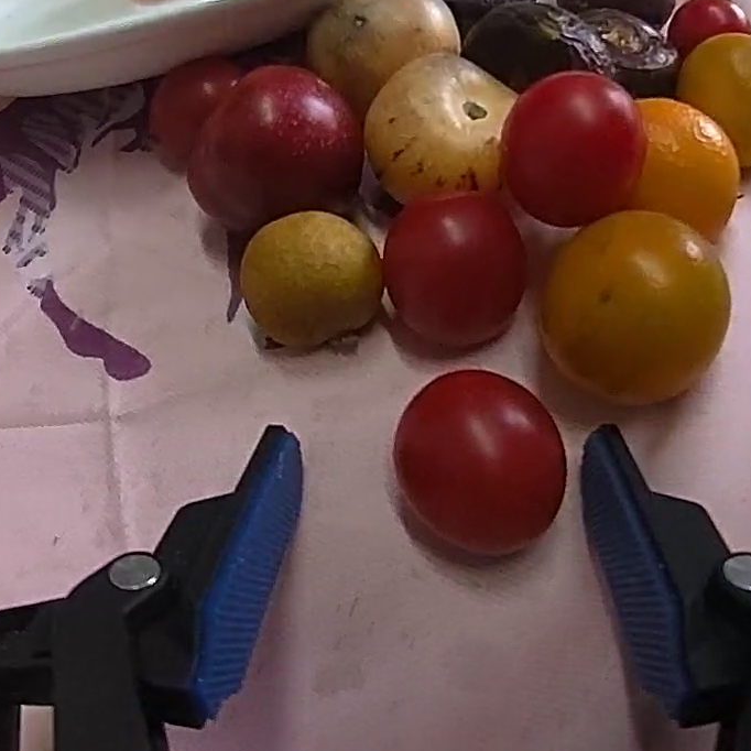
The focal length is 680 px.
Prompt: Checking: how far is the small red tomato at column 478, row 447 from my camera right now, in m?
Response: 0.103

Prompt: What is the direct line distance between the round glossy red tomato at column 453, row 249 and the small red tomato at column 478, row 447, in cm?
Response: 4.0

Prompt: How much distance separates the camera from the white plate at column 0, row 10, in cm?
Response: 22.2

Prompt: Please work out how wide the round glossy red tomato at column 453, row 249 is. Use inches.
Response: 1.1

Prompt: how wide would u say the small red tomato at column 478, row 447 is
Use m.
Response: 0.031

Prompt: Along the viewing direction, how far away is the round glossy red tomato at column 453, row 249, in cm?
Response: 12.8

